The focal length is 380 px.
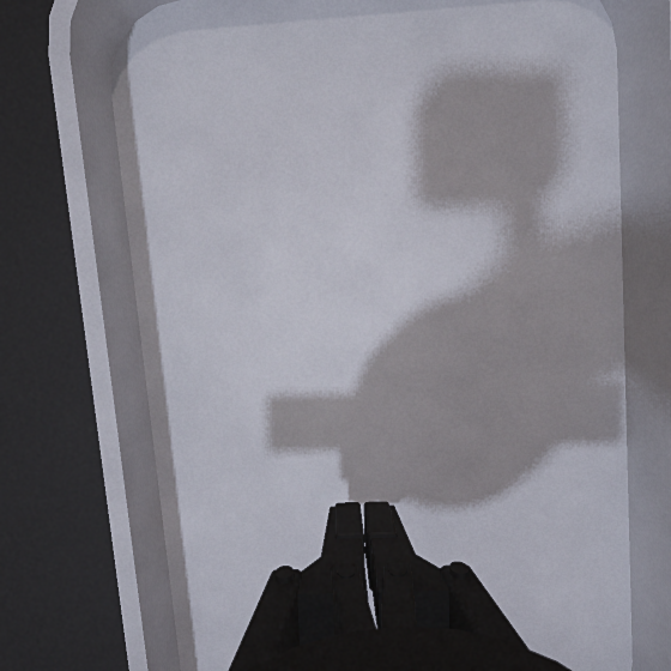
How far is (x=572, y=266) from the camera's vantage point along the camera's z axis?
0.473 ft

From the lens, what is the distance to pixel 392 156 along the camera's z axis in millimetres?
141

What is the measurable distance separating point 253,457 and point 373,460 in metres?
0.047

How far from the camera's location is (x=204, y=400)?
5.83 inches

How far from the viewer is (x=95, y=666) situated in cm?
16.0

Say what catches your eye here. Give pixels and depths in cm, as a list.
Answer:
- tray [378,302]: 14.5 cm

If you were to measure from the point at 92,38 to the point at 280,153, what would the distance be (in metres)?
0.069

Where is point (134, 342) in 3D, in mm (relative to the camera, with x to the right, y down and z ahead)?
(-74, 2, 142)

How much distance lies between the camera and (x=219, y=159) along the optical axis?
14.1 cm

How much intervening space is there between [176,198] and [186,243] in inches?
0.66

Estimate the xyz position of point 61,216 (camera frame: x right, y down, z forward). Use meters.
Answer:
(-0.104, -0.045, 0.146)

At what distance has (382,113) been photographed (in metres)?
0.140

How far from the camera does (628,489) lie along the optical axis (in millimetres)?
150

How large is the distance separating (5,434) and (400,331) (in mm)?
161

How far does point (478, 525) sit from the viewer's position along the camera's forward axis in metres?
0.152
